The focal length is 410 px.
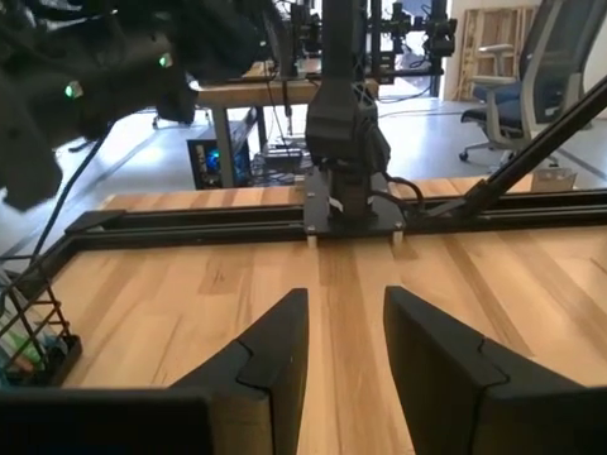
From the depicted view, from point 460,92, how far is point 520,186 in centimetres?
378.7

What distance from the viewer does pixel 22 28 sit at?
19.9 centimetres

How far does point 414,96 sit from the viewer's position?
4.011 meters

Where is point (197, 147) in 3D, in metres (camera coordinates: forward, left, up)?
(2.389, 0.611, 0.465)

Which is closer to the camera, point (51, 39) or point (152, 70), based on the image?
point (51, 39)

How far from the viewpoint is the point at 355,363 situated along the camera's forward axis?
0.337 meters

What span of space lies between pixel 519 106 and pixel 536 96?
89 millimetres

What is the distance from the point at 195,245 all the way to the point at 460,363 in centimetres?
49.6

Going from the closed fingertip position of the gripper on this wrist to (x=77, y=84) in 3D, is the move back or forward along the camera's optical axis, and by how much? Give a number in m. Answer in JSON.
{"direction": "forward", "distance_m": 0.104}

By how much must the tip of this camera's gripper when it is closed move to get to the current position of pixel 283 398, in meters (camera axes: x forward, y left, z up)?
(-0.044, 0.016, -0.007)

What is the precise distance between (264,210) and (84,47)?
364mm

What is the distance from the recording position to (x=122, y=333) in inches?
15.33

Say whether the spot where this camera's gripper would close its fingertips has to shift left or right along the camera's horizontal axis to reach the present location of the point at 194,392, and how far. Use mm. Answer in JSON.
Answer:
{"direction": "left", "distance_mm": 22}

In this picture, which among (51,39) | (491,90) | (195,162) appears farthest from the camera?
(195,162)

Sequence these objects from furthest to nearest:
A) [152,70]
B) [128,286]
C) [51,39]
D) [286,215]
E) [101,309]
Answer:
[286,215] > [128,286] > [101,309] > [152,70] > [51,39]

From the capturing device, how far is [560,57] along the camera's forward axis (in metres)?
1.969

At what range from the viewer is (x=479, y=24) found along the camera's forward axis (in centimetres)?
373.8

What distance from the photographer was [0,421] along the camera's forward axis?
3.5 cm

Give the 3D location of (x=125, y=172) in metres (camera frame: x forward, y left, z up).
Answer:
(3.206, 1.380, 0.427)

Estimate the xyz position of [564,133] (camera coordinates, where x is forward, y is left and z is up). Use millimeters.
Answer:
(460, -299, 108)

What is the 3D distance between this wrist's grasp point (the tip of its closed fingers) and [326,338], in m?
0.269

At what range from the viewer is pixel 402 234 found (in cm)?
52.0

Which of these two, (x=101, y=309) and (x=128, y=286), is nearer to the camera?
(x=101, y=309)

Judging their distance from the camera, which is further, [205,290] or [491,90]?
[491,90]

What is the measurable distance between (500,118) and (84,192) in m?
2.756

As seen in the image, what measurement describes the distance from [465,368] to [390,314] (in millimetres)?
35

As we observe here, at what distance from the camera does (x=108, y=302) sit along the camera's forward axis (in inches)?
17.10
